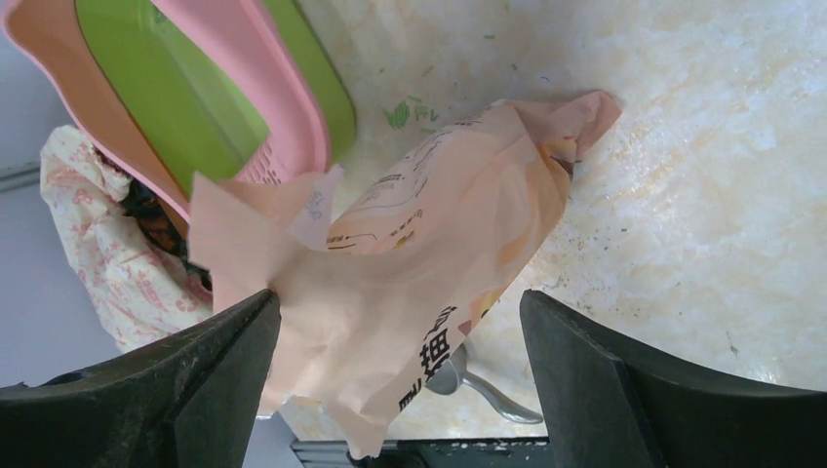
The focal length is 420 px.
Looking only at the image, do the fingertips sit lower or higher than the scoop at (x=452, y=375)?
higher
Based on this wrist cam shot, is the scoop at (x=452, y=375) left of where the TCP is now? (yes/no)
no
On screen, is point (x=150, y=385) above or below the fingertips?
below
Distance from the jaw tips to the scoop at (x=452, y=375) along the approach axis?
~11.4 cm
